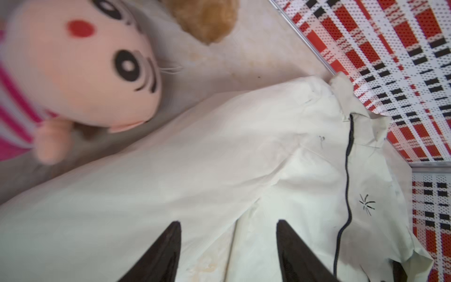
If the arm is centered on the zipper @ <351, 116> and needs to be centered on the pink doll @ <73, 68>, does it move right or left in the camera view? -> left
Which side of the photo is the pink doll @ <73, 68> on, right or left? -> left
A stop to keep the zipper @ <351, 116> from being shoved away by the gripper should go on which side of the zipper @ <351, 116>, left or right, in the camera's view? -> right
